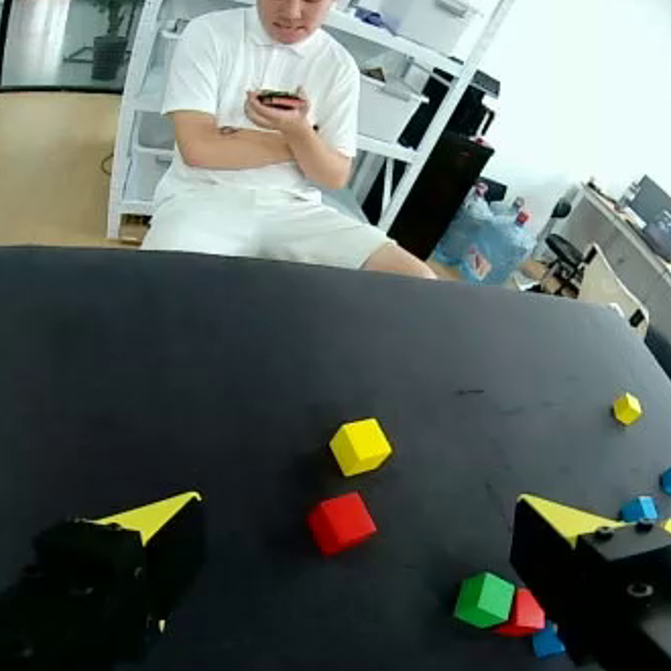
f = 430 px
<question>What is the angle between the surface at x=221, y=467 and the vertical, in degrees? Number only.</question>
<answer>90</answer>
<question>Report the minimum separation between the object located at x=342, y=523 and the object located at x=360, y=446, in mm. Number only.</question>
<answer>27</answer>
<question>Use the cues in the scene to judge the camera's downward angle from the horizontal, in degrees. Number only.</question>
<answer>41</answer>
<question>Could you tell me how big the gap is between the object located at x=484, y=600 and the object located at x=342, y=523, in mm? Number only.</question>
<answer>85</answer>
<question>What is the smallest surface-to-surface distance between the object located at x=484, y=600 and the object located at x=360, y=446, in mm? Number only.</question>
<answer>111</answer>
